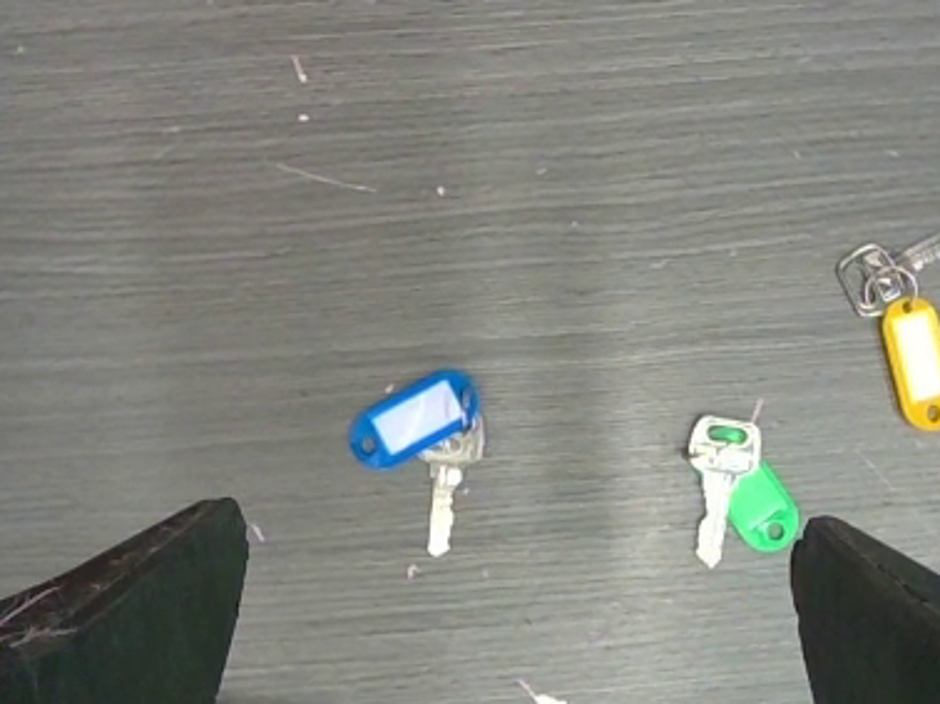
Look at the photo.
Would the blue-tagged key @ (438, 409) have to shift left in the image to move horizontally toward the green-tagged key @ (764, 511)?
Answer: no
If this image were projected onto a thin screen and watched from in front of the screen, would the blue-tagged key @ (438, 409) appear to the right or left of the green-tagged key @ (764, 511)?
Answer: left
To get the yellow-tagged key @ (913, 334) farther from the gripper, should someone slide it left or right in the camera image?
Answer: right
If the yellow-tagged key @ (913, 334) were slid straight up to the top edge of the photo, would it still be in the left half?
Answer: no
